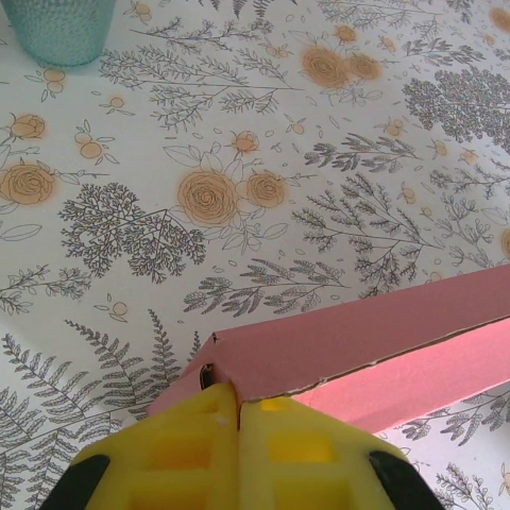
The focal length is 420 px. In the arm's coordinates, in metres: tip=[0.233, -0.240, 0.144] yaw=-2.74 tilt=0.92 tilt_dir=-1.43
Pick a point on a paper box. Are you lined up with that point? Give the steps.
Paper box: pixel (378, 361)
Where the gripper would land if lowered straight down: (156, 425)
Error right in the image ≈ 0.033 m
Error up in the image ≈ 0.010 m
Image right, in the arm's axes = (cos(yaw), sin(yaw)) = (cos(-2.74), sin(-2.74)) = (-0.920, -0.391)
Image up, in the arm's axes = (-sin(yaw), cos(yaw)) = (0.391, -0.920)
Move = error right * image right + error up * image up = 0.033 * (-0.920, -0.391) + 0.010 * (0.391, -0.920) = (-0.026, -0.022) m
Goal = tip + move = (0.233, -0.240) + (-0.026, -0.022) = (0.207, -0.262) m
Length of the move = sqrt((-0.026)^2 + (-0.022)^2) = 0.034 m
Lined up (within 0.02 m)? 0.034 >= 0.02, so no
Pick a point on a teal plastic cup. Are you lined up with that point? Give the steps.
Teal plastic cup: pixel (62, 32)
Where the gripper would land if lowered straight down: (156, 425)
Error right in the image ≈ -0.074 m
Error up in the image ≈ 0.210 m
Image right, in the arm's axes = (cos(yaw), sin(yaw)) = (cos(-2.74), sin(-2.74)) = (-0.920, -0.391)
Image up, in the arm's axes = (-sin(yaw), cos(yaw)) = (0.391, -0.920)
Move = error right * image right + error up * image up = -0.074 * (-0.920, -0.391) + 0.210 * (0.391, -0.920) = (0.150, -0.164) m
Goal = tip + move = (0.233, -0.240) + (0.150, -0.164) = (0.383, -0.404) m
Length of the move = sqrt(0.150^2 + (-0.164)^2) = 0.222 m
Lined up (within 0.02 m)? 0.222 >= 0.02, so no
